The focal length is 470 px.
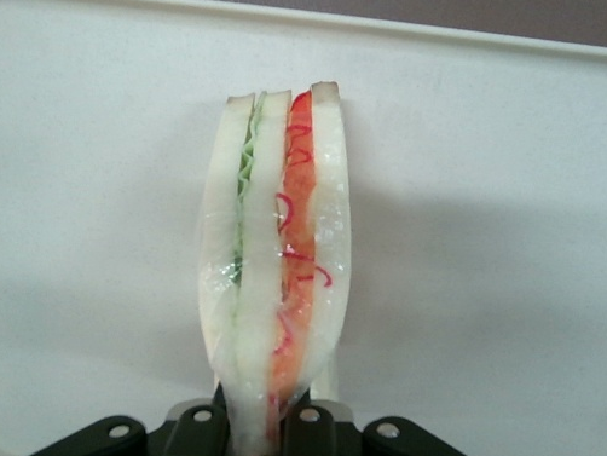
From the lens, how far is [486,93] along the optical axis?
211mm

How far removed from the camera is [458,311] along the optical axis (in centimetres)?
23.6

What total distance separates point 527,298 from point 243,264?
0.517ft

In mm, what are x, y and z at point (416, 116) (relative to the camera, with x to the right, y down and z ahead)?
(52, -51, 214)

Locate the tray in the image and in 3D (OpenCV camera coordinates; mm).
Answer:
[496, 200], at (92, -13, 222)

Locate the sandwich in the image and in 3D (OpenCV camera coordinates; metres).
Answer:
(276,247), at (-0.009, 0.006, 0.150)

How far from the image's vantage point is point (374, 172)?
0.724 feet

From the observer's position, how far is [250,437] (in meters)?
0.125

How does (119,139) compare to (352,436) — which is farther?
(119,139)

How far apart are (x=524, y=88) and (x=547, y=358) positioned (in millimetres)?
136

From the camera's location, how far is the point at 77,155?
0.223 m

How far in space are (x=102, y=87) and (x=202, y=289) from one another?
0.124m

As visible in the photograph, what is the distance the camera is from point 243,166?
0.170 metres

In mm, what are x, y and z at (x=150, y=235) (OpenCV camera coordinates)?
(-75, 4, 232)

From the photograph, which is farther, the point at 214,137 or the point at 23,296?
the point at 23,296

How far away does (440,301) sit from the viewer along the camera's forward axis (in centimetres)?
23.5

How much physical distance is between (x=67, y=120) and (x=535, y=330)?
0.251m

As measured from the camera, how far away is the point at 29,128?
22.1 centimetres

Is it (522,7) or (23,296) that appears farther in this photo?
(23,296)
